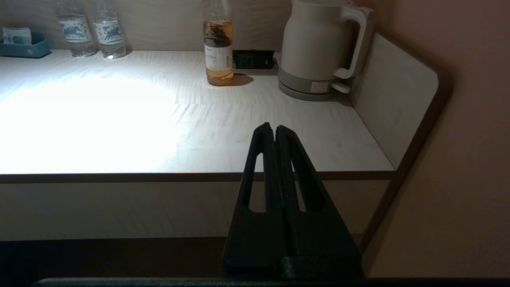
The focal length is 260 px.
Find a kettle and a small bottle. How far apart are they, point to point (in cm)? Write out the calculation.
Kettle: pixel (317, 36), depth ~ 48.0 cm
Small bottle: pixel (106, 28), depth ~ 66.5 cm
Gap across the image ~ 51.5 cm
Depth gap = 66.5 - 48.0 = 18.5 cm
Distance = sqrt(gap across the image**2 + depth gap**2) = sqrt(51.5**2 + 18.5**2) = 54.7 cm
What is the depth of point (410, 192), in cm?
41.5
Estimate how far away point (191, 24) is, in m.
0.730
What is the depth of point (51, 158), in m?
0.388
